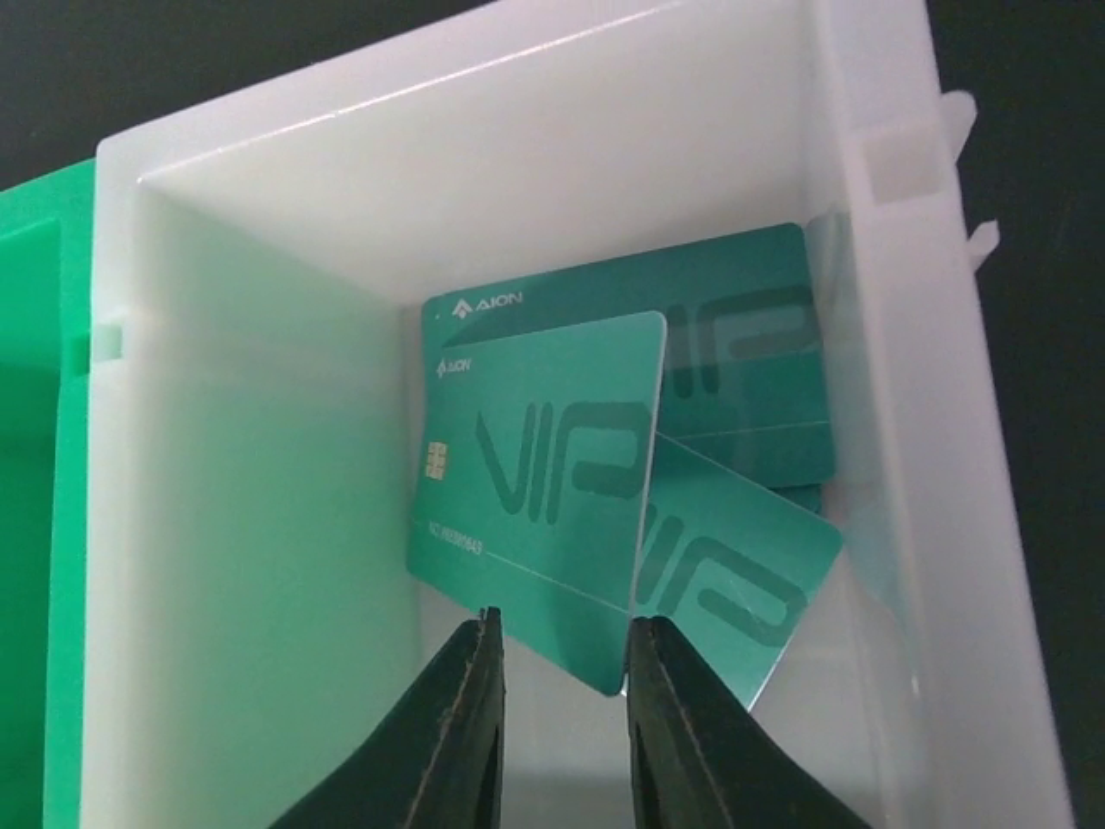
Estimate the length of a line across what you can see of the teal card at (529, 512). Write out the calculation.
Physical span ≈ 5.6 cm
Edge pixels: (515, 636), (550, 330)
Apparent span = sqrt((550 - 515)^2 + (636 - 330)^2) = 308 px
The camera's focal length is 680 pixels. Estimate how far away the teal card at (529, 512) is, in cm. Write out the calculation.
Depth = focal length * physical span / apparent span = 680 * 5.6 / 308 = 12.4 cm
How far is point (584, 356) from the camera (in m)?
0.119
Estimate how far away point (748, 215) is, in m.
0.136
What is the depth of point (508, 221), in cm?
13.2
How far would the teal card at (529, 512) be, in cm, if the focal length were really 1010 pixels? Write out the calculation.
Depth = focal length * physical span / apparent span = 1010 * 5.6 / 308 = 18.4 cm
